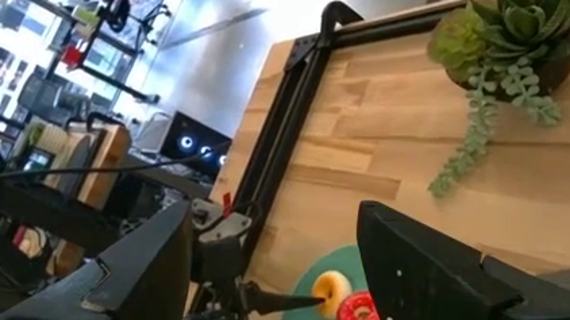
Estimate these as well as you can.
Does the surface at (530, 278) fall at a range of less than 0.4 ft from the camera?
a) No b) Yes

b)

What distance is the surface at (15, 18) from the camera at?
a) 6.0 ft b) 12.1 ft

b)

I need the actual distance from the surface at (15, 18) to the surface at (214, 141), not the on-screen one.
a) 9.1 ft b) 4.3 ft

a)

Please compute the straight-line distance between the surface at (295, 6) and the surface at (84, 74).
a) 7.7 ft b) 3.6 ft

a)

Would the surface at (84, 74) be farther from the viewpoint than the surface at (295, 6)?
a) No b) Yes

b)

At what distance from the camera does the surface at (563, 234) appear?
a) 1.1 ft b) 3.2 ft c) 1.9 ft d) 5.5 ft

a)

